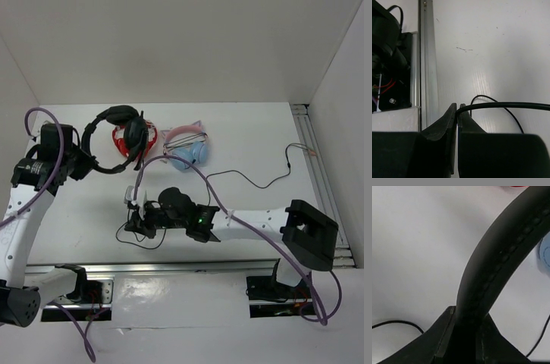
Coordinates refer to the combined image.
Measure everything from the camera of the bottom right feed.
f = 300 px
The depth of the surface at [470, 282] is 106 millimetres.
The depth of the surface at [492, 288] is 103 millimetres.
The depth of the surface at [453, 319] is 119 millimetres.
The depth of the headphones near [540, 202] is 94 millimetres.
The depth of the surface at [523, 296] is 494 millimetres.
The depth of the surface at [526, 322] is 510 millimetres.
